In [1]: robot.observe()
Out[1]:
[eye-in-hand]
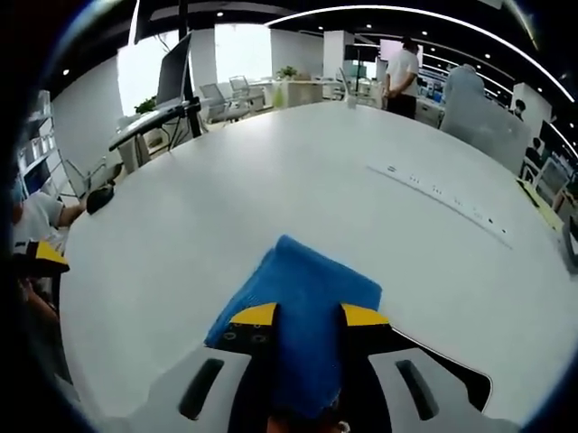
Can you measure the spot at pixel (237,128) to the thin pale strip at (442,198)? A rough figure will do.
~515mm
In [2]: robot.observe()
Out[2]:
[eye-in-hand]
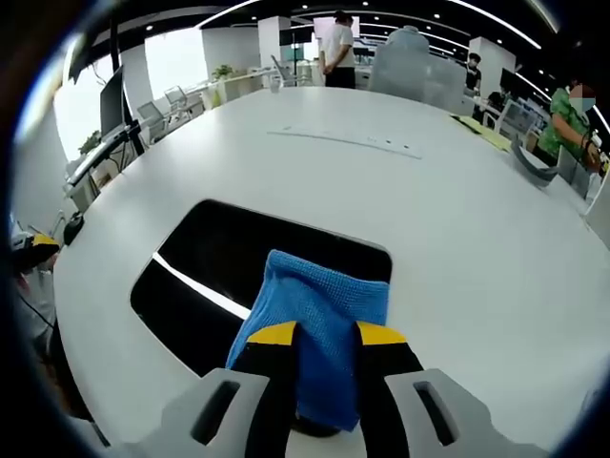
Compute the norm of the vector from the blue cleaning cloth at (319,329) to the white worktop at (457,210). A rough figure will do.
~219mm
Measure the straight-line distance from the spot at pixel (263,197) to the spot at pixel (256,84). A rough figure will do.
~4265mm
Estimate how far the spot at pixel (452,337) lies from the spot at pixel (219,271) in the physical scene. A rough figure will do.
~202mm
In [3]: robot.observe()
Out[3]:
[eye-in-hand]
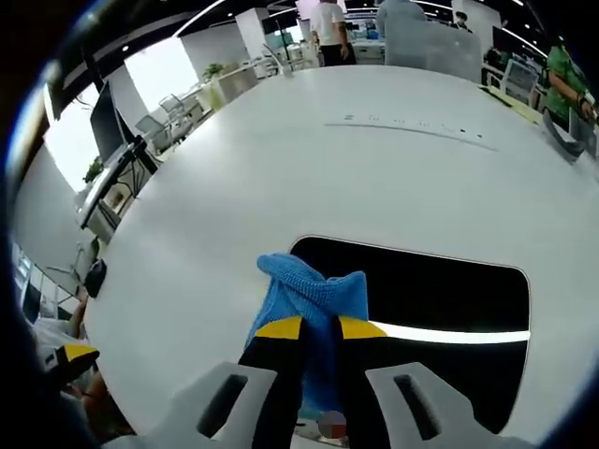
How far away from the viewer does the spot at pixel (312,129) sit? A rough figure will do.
~288mm
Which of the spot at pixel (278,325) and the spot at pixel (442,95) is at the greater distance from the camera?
the spot at pixel (442,95)
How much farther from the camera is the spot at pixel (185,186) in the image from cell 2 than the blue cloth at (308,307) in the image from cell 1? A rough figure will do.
146mm
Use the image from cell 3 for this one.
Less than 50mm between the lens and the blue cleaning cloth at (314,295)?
no
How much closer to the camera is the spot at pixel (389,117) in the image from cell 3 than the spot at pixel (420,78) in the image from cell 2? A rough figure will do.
336mm
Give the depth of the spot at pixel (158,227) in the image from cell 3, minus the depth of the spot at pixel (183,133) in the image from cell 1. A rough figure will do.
-458mm
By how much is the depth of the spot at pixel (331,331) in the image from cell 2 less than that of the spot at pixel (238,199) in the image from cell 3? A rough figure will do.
123mm
